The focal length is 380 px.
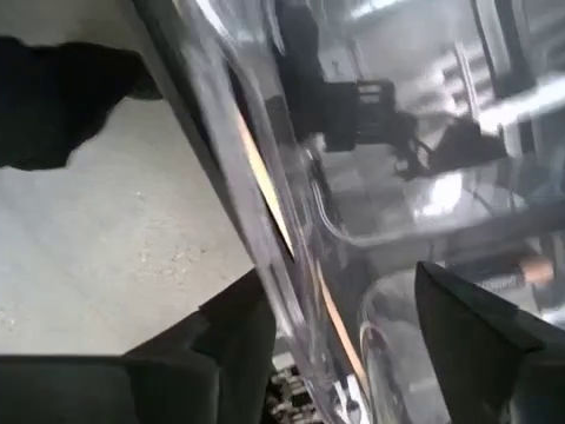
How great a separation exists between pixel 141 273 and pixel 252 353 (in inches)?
42.58

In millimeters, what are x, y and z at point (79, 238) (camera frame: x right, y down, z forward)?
(-530, 70, 1031)

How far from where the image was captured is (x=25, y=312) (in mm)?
1119

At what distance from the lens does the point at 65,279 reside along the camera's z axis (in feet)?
3.539

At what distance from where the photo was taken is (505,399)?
6.1 cm

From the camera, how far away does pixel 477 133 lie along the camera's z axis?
0.607 feet

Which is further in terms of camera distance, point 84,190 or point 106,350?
point 106,350

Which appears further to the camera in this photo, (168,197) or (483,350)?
(168,197)

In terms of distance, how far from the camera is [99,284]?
108.8 centimetres

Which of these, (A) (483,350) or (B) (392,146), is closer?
(A) (483,350)

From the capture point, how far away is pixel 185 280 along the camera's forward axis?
42.83 inches

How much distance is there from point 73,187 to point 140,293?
33.9 centimetres

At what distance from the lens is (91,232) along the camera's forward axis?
3.359ft

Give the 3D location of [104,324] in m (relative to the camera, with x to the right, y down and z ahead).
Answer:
(-0.519, 0.329, 1.142)

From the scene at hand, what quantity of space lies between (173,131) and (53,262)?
0.502m

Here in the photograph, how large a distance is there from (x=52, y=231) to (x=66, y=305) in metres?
0.235

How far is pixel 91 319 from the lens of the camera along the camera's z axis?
3.719ft
